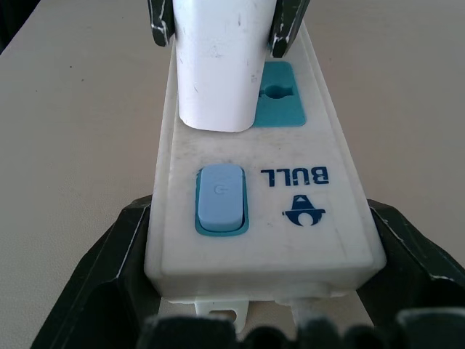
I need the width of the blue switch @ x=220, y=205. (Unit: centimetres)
1.1

